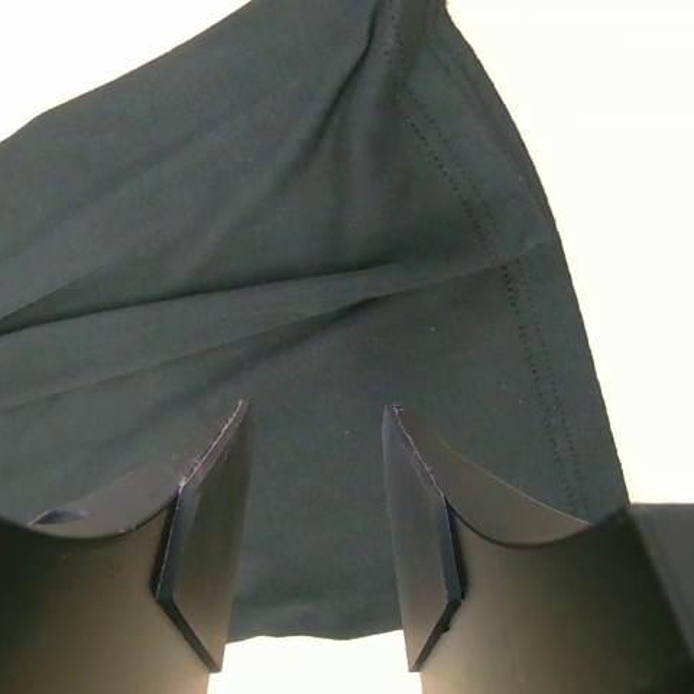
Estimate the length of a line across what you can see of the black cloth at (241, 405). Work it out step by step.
True size ≈ 27.1 cm
Opposite edges: (76, 100), (365, 634)
Size in the image = √((365 − 76)² + (634 − 100)²) = 607 px
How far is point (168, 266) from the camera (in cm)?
24.7
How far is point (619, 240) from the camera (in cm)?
18.8
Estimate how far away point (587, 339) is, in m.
0.198
